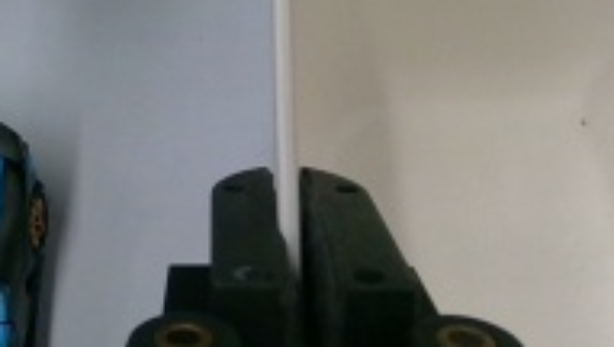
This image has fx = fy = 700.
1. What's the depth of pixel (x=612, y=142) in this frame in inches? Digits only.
9.7
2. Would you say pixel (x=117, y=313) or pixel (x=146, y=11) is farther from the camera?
pixel (x=146, y=11)
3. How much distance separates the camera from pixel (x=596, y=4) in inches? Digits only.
8.7
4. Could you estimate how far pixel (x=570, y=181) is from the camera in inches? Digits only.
9.6
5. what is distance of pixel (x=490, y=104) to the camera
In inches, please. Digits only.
9.6
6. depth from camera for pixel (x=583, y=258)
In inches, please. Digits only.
9.4
